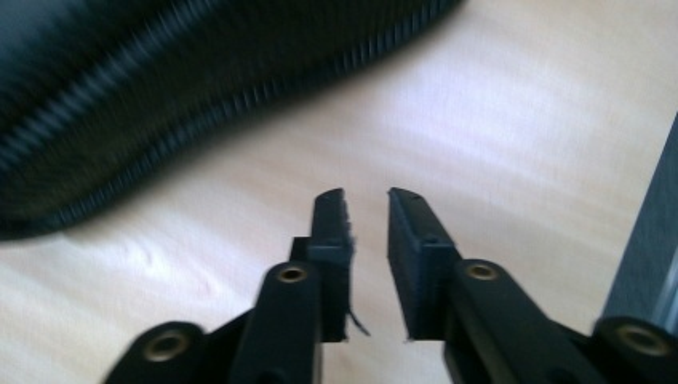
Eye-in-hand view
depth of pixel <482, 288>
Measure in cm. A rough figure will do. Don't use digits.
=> seven centimetres
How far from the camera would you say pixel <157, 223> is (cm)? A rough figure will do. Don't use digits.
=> eighteen centimetres
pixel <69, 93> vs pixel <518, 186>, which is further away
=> pixel <518, 186>
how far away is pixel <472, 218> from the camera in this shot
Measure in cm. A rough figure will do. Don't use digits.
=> seventeen centimetres
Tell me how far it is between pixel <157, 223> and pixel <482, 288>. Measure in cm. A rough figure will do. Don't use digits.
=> seventeen centimetres
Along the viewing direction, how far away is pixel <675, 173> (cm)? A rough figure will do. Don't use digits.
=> seventeen centimetres
